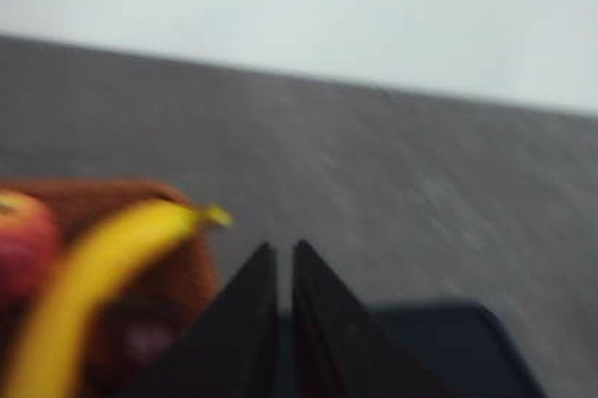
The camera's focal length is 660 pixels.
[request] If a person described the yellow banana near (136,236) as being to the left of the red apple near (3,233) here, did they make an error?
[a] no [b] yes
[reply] b
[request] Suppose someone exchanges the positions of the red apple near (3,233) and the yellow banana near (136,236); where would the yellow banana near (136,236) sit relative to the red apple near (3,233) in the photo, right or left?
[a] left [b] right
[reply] a
